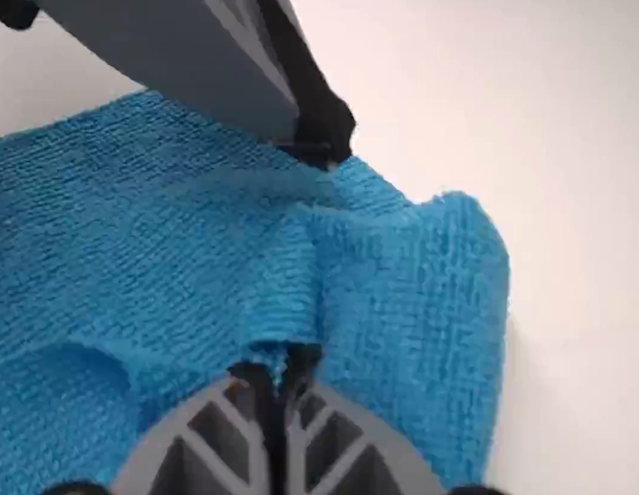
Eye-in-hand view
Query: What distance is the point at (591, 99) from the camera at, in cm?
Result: 25.6cm
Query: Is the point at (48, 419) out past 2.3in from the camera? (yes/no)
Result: yes
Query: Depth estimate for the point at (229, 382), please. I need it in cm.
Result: 10.3cm
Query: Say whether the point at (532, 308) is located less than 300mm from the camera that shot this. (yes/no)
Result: yes
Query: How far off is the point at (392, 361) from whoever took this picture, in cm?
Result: 11.3cm
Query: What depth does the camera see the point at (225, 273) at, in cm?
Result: 13.8cm
